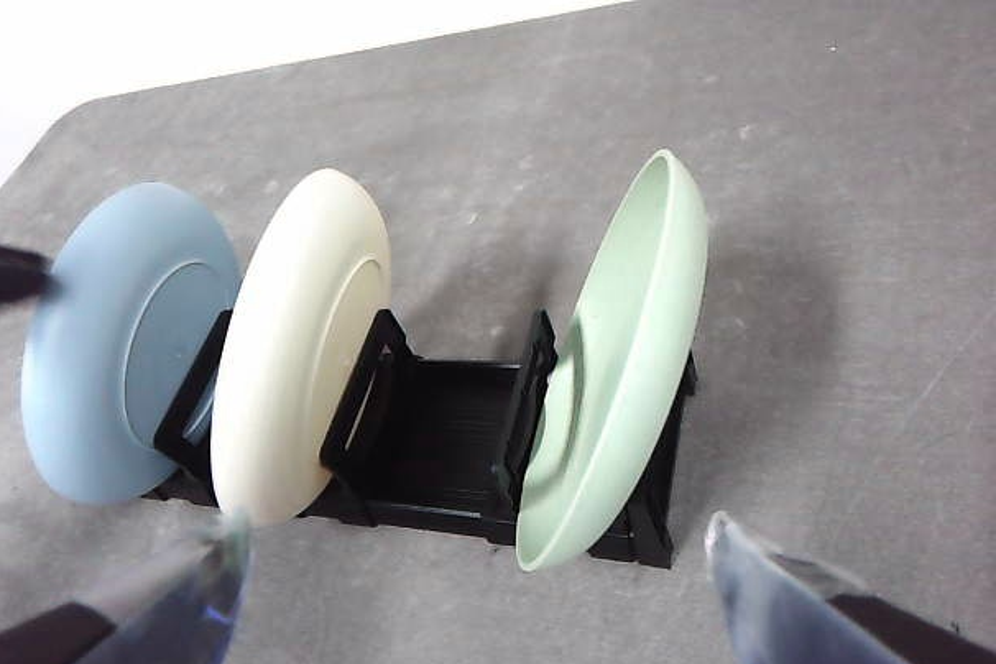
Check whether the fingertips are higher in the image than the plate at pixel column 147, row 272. no
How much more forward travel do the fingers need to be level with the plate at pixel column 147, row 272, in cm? 28.9 cm
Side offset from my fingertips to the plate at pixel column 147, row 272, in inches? 7.2 in to the left
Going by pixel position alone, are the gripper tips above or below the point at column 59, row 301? below
